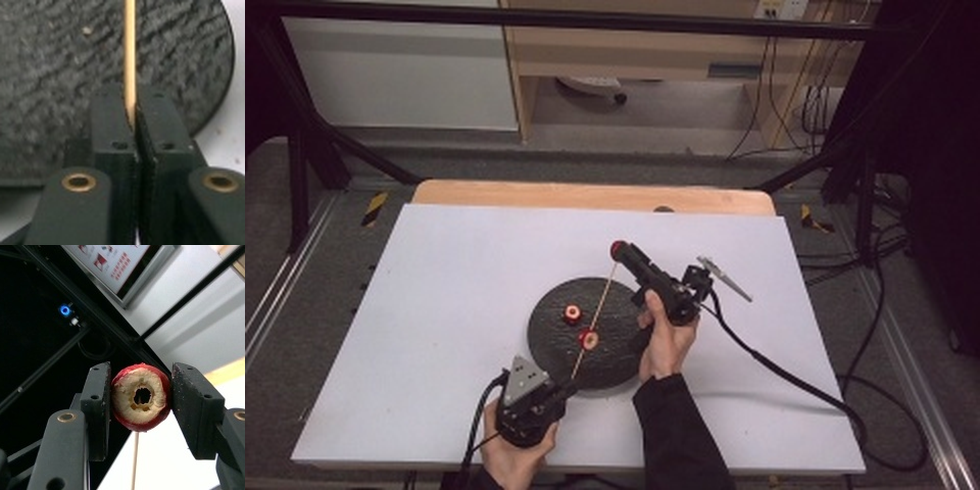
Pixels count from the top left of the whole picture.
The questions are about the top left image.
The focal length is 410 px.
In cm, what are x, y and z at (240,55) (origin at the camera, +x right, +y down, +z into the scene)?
(6.3, -3.7, 22.5)

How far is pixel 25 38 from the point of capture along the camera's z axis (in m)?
0.170

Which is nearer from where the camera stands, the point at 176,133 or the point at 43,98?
the point at 176,133

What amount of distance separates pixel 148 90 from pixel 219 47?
97 mm

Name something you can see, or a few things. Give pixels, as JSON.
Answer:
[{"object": "thin wooden skewer", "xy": [129, 12]}]

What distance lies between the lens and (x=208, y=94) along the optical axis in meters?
0.164

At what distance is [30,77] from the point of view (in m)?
0.156

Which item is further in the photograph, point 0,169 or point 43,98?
point 43,98

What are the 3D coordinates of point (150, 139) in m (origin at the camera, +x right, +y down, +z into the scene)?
(0.005, 0.003, 0.081)

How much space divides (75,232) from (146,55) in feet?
0.429

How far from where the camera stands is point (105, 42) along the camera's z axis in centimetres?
18.2

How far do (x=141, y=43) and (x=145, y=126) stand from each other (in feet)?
0.349

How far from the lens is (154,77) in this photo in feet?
0.560

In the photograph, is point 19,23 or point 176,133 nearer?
point 176,133

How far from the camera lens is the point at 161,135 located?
82 millimetres

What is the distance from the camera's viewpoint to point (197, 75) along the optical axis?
17.3 cm

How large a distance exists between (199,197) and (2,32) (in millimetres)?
128

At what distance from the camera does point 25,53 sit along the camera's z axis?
164 mm
